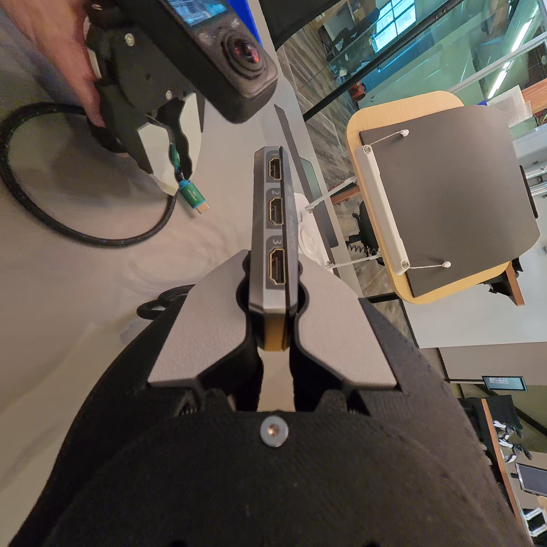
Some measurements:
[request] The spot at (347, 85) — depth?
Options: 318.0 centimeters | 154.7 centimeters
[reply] 154.7 centimeters
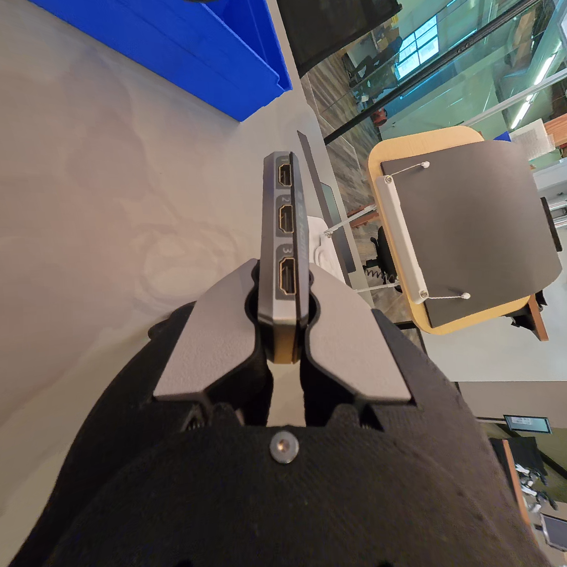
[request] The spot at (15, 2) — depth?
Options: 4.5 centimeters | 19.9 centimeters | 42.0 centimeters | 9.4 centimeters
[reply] 19.9 centimeters
